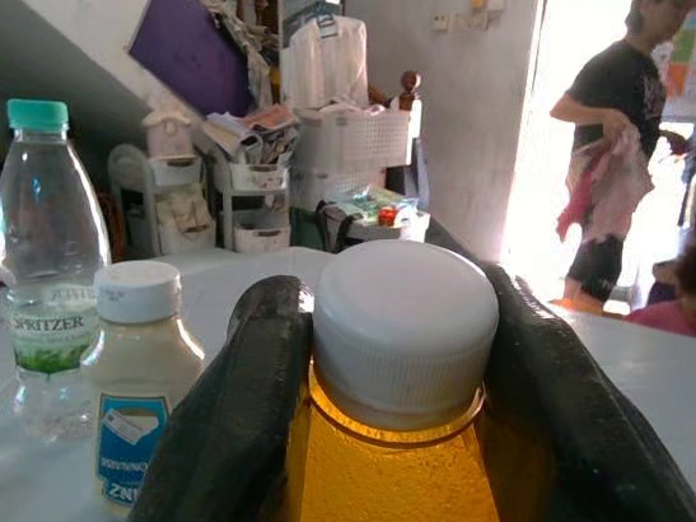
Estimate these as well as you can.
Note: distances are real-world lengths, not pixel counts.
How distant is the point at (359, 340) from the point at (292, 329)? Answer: 1.0cm
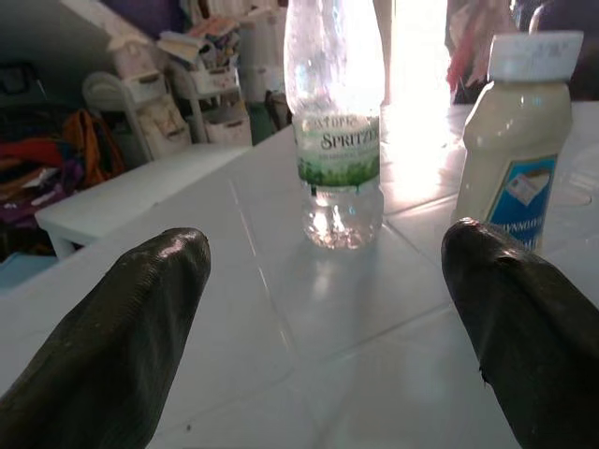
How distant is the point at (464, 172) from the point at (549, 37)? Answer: 8.0cm
